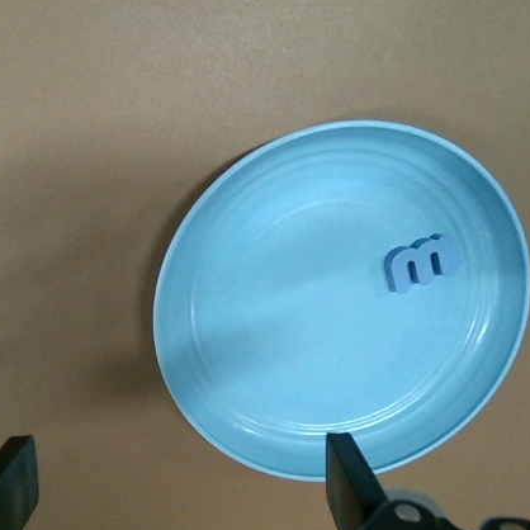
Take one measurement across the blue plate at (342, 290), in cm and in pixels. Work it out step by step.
Actual size ~ 19.4 cm
Opposite edges: (153, 324), (529, 274)
Size in the image = sqrt((529 - 153)**2 + (324 - 274)**2) = 379 px
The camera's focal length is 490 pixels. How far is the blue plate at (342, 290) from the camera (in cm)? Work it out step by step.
Depth = focal length * actual size / size in the image = 490 * 19.4 / 379 = 25.1 cm
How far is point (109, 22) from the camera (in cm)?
22.7
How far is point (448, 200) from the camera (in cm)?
25.5
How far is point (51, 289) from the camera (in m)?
0.259
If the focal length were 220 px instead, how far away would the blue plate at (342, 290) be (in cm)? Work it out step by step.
Depth = focal length * actual size / size in the image = 220 * 19.4 / 379 = 11.3 cm
